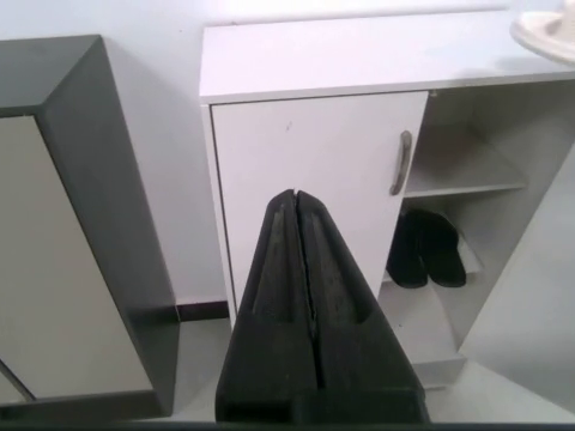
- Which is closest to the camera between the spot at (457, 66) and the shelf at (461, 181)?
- Should be the spot at (457, 66).
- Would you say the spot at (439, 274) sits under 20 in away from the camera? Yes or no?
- No
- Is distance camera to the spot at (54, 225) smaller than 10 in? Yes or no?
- No
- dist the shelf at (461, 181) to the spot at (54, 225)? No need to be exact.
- Roughly 26 in.
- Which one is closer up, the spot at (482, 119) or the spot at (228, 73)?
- The spot at (228, 73).
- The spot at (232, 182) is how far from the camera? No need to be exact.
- Close to 21 in.
